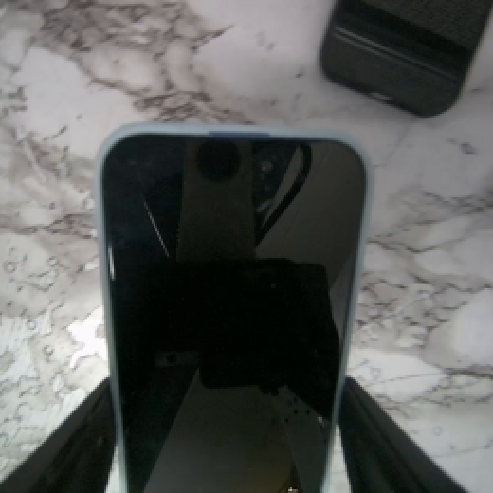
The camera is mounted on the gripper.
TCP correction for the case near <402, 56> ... right: 3.4 inches; up: 4.0 inches
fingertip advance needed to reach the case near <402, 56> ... 3.7 inches
